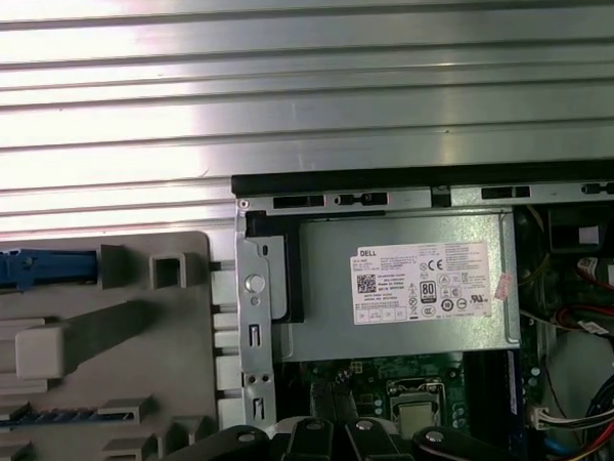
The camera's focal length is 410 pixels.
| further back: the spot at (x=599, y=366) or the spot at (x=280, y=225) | The spot at (x=599, y=366) |
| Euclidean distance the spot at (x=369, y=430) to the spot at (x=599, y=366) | 0.376 meters |
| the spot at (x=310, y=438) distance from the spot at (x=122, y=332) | 0.273 meters |
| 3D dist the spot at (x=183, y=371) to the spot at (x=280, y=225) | 0.226 meters |
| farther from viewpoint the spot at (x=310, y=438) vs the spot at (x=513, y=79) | The spot at (x=513, y=79) |
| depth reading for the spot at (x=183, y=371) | 0.367 meters |
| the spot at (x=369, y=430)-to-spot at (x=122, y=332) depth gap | 0.217 meters |
